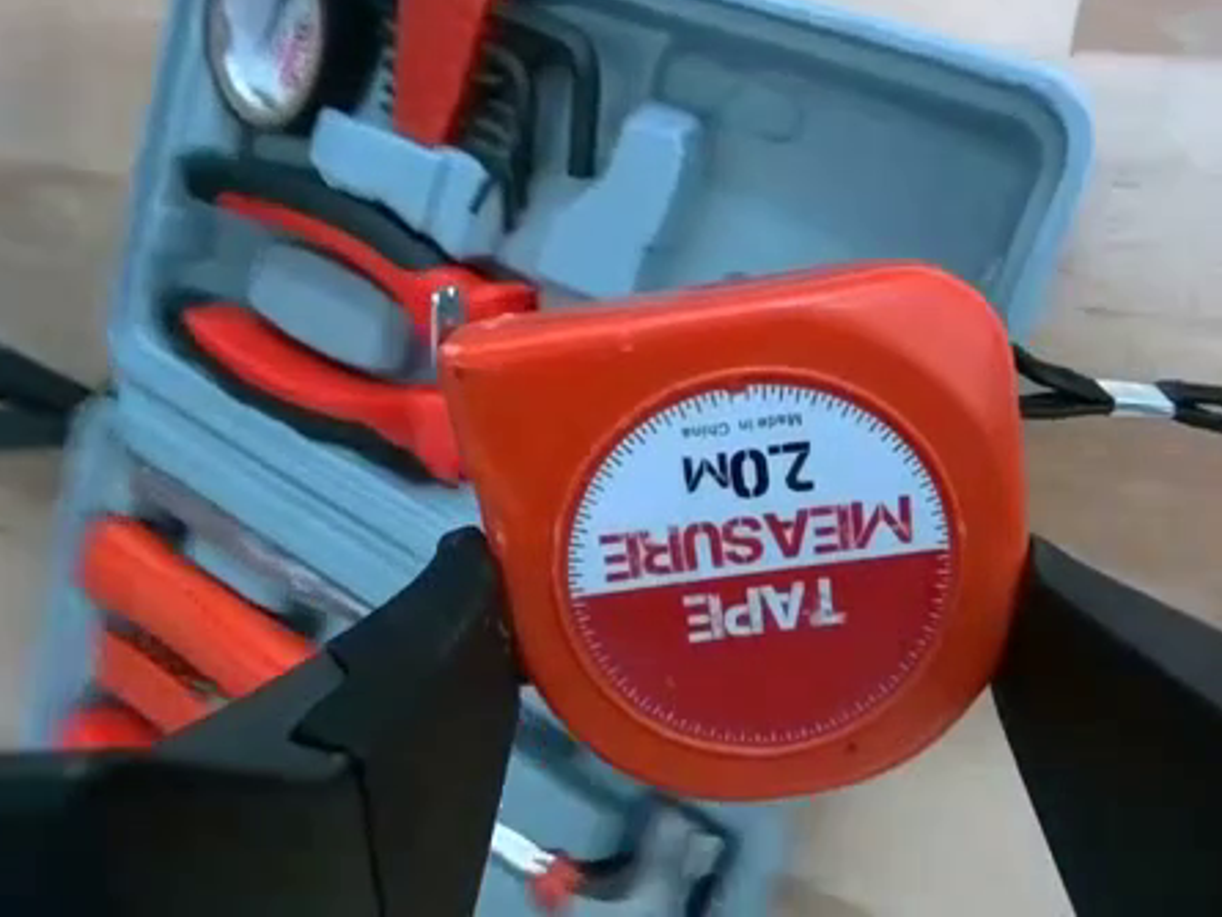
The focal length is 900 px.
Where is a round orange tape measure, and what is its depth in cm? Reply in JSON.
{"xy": [742, 440], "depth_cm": 9.1}
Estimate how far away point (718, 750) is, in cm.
9.9
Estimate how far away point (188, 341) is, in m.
0.224
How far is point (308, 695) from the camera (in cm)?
6.5
